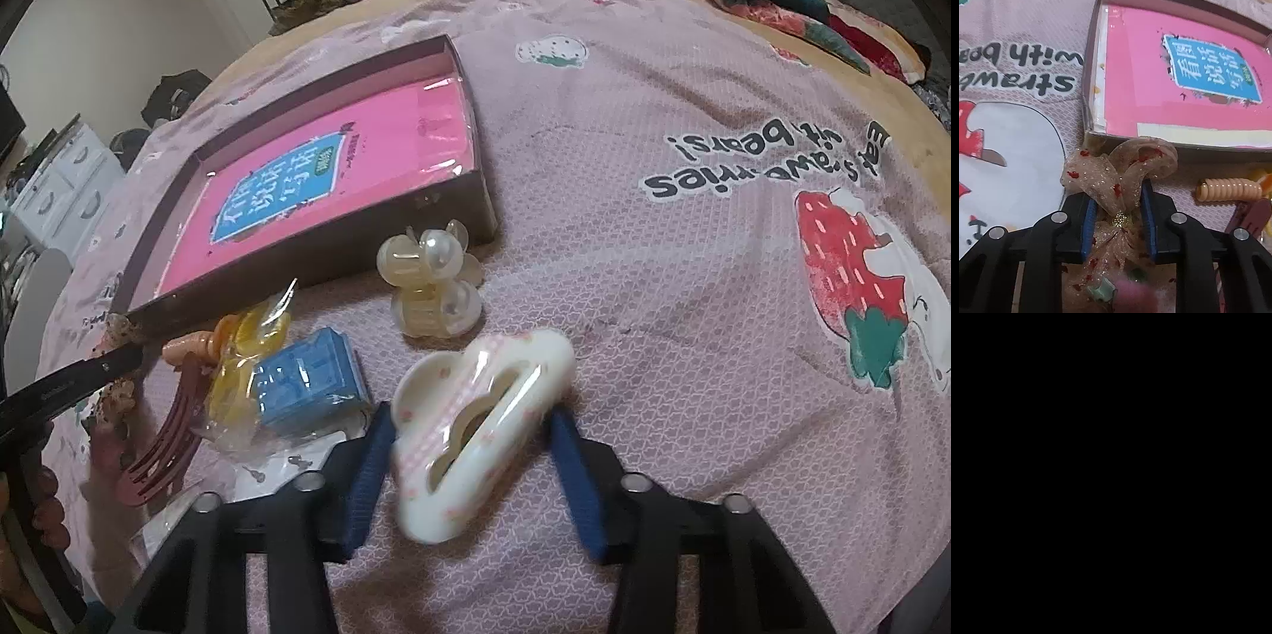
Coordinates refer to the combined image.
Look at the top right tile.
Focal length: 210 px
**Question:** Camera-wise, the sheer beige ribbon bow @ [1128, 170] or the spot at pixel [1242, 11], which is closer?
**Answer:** The sheer beige ribbon bow @ [1128, 170] is closest.

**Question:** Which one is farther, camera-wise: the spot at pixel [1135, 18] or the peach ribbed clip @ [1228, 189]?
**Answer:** It would be the spot at pixel [1135, 18].

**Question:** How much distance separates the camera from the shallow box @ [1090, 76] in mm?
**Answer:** Somewhere near 129 mm.

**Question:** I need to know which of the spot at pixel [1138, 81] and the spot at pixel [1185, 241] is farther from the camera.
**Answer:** I'd go with the spot at pixel [1138, 81].

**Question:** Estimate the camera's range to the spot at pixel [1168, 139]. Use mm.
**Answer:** Approximately 157 mm.

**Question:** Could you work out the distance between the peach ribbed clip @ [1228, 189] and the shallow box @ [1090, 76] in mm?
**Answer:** Close to 130 mm.

